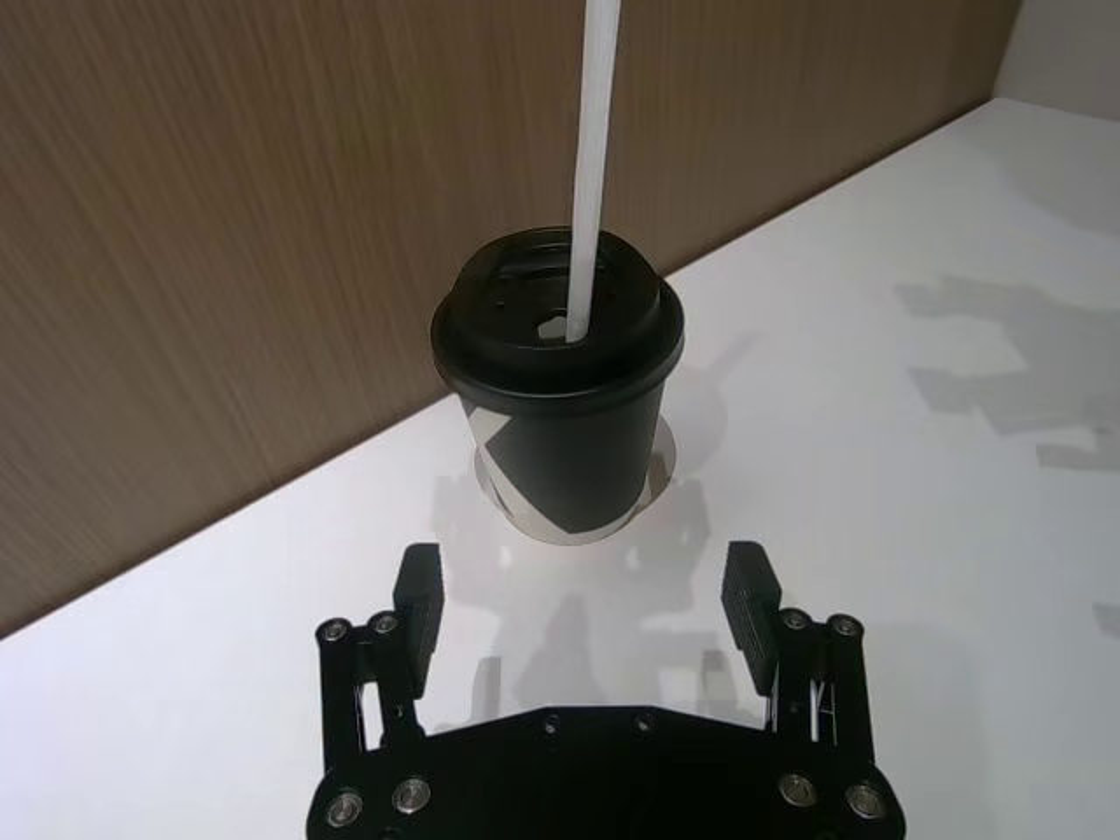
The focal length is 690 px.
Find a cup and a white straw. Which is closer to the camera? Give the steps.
Cup: at (562, 415), depth ≈ 22.5 cm
White straw: at (585, 217), depth ≈ 19.4 cm
Comparison: 19.4 < 22.5
Closer: white straw
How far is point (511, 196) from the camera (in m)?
0.333
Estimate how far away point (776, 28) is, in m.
0.386
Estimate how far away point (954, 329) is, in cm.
38.8
